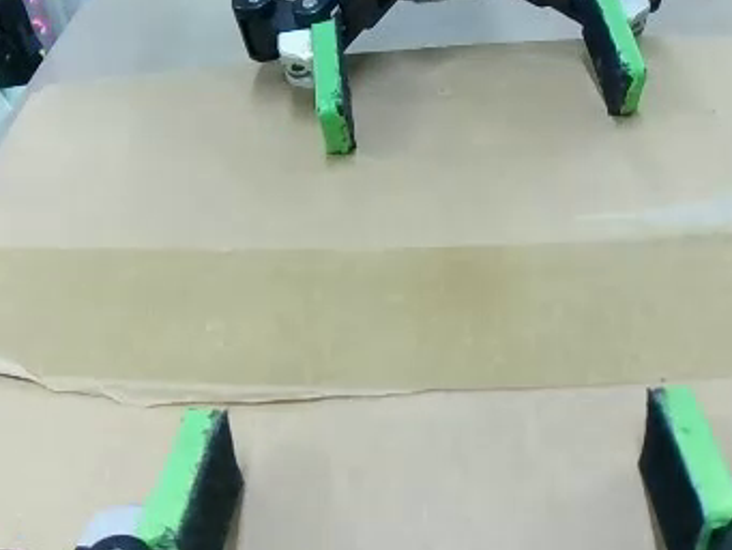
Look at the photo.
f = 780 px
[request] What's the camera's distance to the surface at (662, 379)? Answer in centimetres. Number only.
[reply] 15.6
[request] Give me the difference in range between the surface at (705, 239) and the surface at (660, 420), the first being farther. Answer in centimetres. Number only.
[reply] 7.3
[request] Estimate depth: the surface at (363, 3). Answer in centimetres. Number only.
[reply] 25.5
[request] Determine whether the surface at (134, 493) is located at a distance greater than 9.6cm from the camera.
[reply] yes
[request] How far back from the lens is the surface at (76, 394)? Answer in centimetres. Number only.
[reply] 17.0
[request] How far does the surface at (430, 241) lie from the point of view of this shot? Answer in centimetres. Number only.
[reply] 21.1
